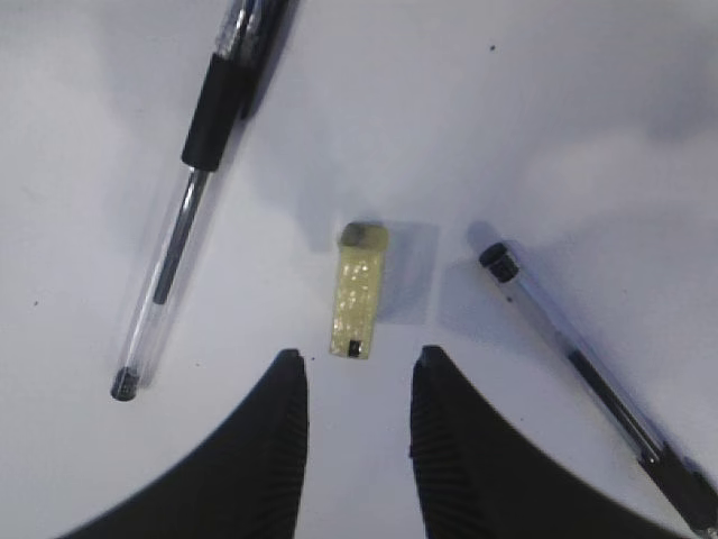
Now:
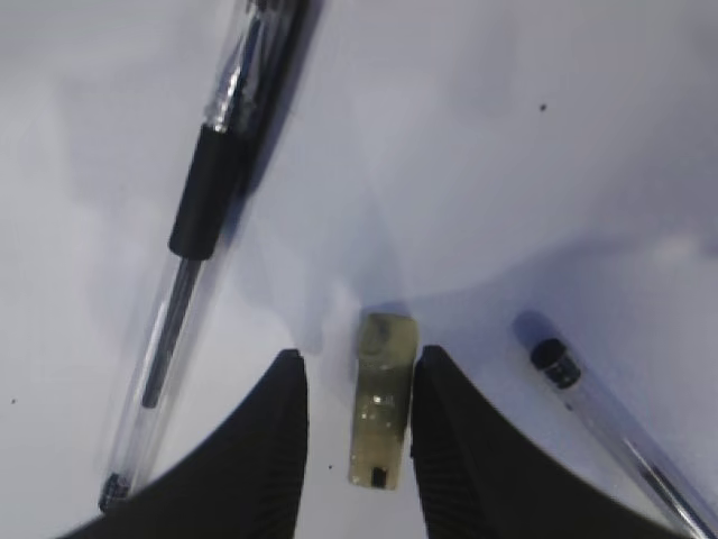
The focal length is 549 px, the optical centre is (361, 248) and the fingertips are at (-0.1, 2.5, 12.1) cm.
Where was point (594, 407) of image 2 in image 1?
[529, 299]
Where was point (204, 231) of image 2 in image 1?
[212, 147]
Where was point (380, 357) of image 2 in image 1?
[356, 248]
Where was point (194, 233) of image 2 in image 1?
[203, 148]
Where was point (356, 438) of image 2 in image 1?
[336, 315]
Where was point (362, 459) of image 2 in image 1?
[341, 333]
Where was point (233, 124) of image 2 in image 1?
[239, 53]
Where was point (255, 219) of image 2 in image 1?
[255, 138]
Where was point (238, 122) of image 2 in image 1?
[243, 53]
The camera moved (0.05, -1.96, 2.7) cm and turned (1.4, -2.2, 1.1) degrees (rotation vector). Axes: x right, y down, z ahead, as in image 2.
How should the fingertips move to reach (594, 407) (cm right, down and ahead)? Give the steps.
Same point in image 1: (529, 299)
Lens distortion: small
Without the rotation = (529, 299) rotated by (-1.4, 2.2, -1.1) degrees = (554, 310)
Parallax in y = 310 − 407 = -97 px
Pixels from centre = 310 − 248 = 62 px
Depth = (focal length × move down − pixels from centre × move ahead) / parallax = (549 × (-1.96) − 62 × 2.7) / (-97) = (-1076.04 − 167.4) / (-97) = -1243.44 / (-97) = 12.8 cm
Right of the camera = (x − centre x) × depth / focal length = (594 − 361) × 12.8 / 549 = 5.4 cm
Down from the camera = (y − centre y) × depth / focal length = (407 − 248) × 12.8 / 549 = 3.7 cm
From the fingertips = (right, down, depth) − fingertips = (5.4, 3.7, 12.8) − (-0.1, 2.5, 12.1) = (5.5, 1.2, 0.7) cm
If I closed now, would that point be between the fingertips? no
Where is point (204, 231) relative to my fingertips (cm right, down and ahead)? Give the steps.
Same point in image 1: (212, 147)
Lens distortion: small
Without the rotation = (212, 147) rotated by (-1.4, 2.2, -1.1) degrees = (233, 164)
Parallax in y = 164 − 231 = -67 px
Pixels from centre = 164 − 248 = -84 px
Depth = (focal length × move down − pixels from centre × move ahead) / parallax = (549 × (-1.96) − (-84) × 2.7) / (-67) = (-1076.04 − (-226.8)) / (-67) = -849.24 / (-67) = 12.7 cm
Right of the camera = (x − centre x) × depth / focal length = (204 − 361) × 12.7 / 549 = -3.6 cm
Down from the camera = (y − centre y) × depth / focal length = (231 − 248) × 12.7 / 549 = -0.4 cm
From the fingertips = (right, down, depth) − fingertips = (-3.6, -0.4, 12.7) − (-0.1, 2.5, 12.1) = (-3.5, -2.9, 0.6) cm
If I closed now, would that point be between the fingertips? no
